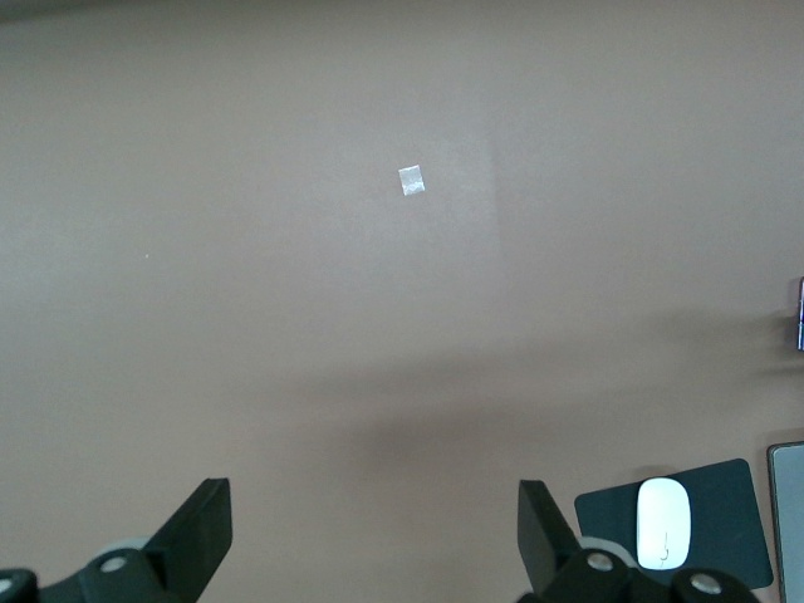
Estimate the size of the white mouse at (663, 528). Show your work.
True size ≈ 10.8 cm
Endpoints: (663, 478), (663, 569)
Size in pixels = 569 - 478 = 91 px
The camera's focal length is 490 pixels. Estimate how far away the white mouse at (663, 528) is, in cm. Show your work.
Distance = focal length · true size / size in pixels = 490 · 10.8 / 91 = 58.2 cm
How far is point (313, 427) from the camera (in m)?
0.585
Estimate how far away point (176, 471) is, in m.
0.599
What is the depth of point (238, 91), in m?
0.551
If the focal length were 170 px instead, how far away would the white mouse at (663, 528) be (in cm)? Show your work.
Distance = focal length · true size / size in pixels = 170 · 10.8 / 91 = 20.2 cm
